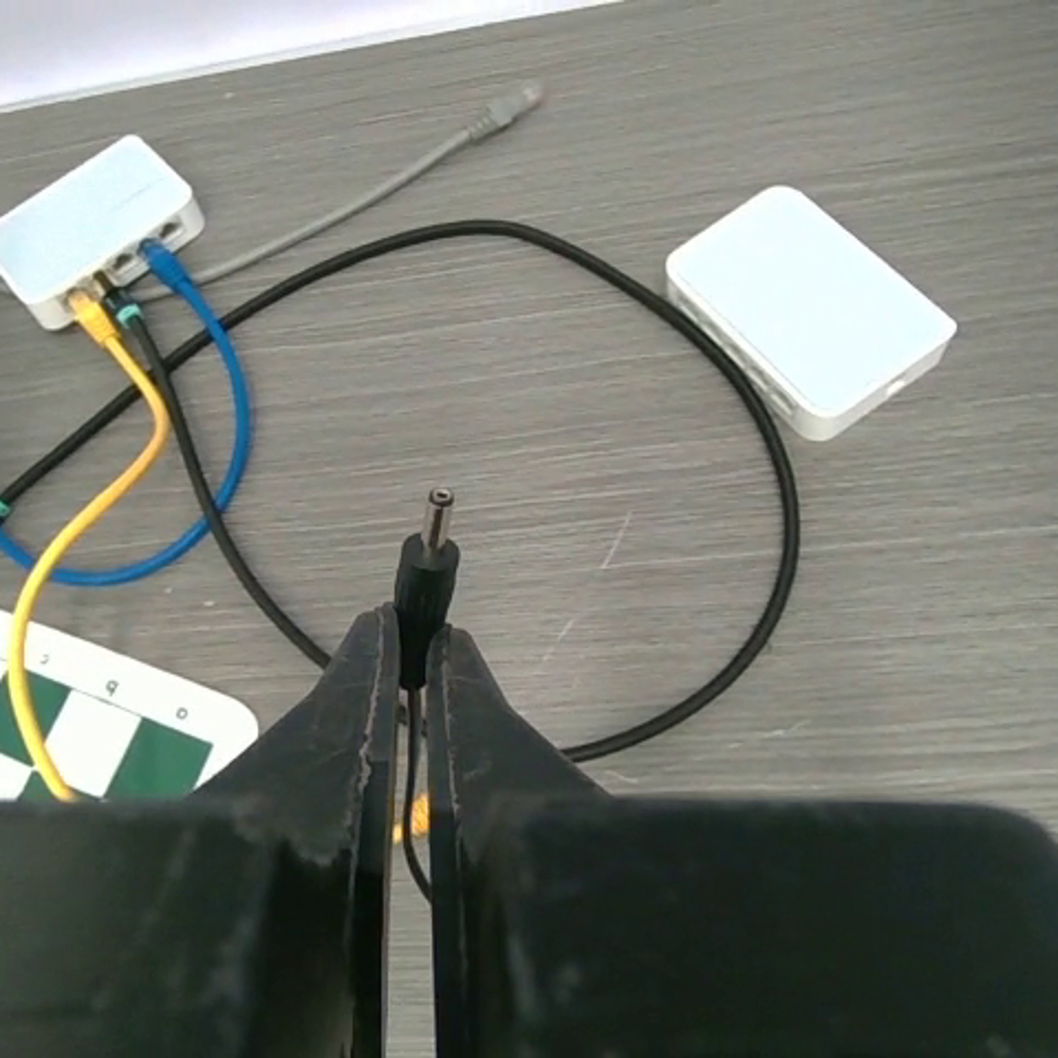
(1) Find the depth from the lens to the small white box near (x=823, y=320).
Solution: Roughly 390 millimeters.
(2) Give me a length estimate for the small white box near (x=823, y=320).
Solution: It measures roughly 107 millimeters.
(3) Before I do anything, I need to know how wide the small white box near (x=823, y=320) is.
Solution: Close to 76 millimeters.
